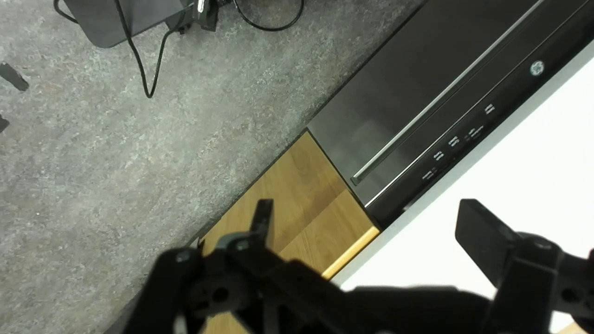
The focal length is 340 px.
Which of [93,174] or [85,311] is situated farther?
[85,311]

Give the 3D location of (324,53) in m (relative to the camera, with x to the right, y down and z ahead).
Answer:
(0.093, -0.402, 1.196)

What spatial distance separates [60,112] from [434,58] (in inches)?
46.34

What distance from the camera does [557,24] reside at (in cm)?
46.6

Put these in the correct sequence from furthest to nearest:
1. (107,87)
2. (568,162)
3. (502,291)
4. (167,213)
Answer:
(167,213) > (107,87) > (568,162) > (502,291)

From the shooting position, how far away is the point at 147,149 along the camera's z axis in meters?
1.228

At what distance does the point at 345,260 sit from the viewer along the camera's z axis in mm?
520

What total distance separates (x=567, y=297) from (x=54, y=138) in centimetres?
142.3

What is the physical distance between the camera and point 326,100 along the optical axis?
1254 mm

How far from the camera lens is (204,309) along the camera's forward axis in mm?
114

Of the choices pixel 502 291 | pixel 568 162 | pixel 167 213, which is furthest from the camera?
pixel 167 213

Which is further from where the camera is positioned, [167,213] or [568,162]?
[167,213]

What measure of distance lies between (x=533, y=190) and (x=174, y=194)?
1.148 m

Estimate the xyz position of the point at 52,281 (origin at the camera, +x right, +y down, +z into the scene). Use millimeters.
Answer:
(-980, 456, 1359)

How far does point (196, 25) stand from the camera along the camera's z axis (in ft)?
3.676

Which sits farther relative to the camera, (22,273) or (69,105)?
(22,273)

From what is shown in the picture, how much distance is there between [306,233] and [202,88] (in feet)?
2.503

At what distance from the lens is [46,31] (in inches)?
42.40

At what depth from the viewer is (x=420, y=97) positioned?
634 millimetres

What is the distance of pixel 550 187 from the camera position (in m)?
0.465

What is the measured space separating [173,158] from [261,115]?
14.15 inches

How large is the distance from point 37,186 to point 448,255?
1.364 m

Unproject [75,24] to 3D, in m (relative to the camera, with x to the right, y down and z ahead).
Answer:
(-0.706, -0.455, 1.081)
